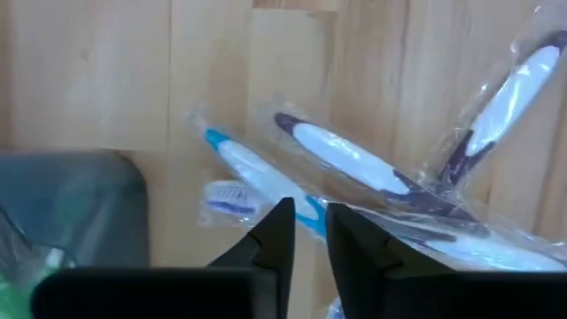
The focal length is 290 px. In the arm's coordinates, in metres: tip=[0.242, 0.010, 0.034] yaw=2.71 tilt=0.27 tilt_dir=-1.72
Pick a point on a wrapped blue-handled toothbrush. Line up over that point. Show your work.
Wrapped blue-handled toothbrush: pixel (305, 208)
Where the gripper would land: (310, 190)
Gap right in the image ≈ -0.003 m
Gap up in the image ≈ -0.008 m
Image right, in the arm's axes = (cos(yaw), sin(yaw)) = (cos(2.71), sin(2.71)) = (-0.908, 0.418)
Image up, in the arm's axes = (-sin(yaw), cos(yaw)) = (-0.418, -0.908)
Move = gap right × image right + gap up × image up = -0.003 × (-0.908, 0.418) + (-0.008) × (-0.418, -0.908) = (0.006, 0.006) m
Goal = tip + move = (0.242, 0.010) + (0.006, 0.006) = (0.248, 0.016) m
Distance to move = √(0.006² + 0.006²) = 0.008 m
Lined up before the move (within 0.02 m)? 0.008 < 0.02, so yes
